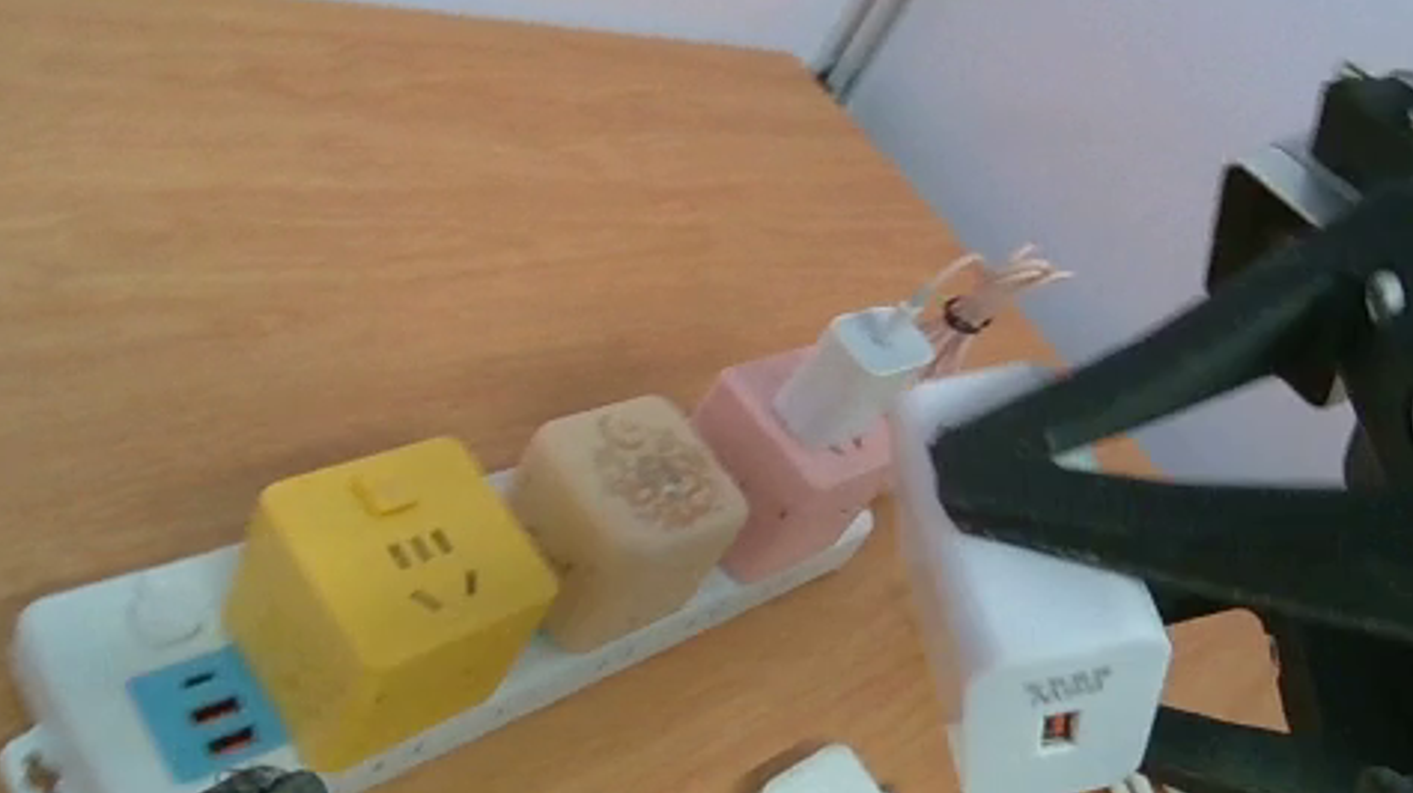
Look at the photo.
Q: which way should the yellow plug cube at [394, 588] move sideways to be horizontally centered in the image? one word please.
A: right
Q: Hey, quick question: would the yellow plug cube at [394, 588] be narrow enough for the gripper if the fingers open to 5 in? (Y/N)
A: Y
